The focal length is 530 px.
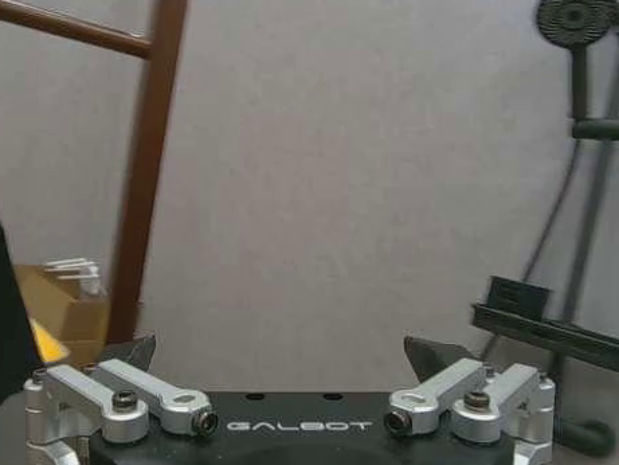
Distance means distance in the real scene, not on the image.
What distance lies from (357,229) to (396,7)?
0.57 metres

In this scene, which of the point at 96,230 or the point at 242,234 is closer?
the point at 242,234

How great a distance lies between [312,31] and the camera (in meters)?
1.53

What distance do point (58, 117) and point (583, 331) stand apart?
6.820 ft

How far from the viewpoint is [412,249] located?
1252 mm

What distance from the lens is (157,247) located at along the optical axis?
76.42 inches

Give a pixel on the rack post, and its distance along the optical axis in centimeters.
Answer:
[148,156], 61.2 centimeters

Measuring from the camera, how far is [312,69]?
1516 millimetres

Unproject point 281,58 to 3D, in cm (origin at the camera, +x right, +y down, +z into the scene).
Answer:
(-8.8, -53.3, 160.2)

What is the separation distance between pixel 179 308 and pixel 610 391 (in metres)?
1.30

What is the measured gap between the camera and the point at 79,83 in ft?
7.21

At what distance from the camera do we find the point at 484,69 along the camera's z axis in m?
1.18

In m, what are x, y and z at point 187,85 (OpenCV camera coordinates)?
(-0.456, -0.549, 1.916)

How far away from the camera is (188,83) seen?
1.92 metres

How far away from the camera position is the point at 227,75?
69.64 inches

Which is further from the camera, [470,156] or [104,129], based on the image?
[104,129]

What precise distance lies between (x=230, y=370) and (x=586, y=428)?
0.99 meters

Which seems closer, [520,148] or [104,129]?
[520,148]
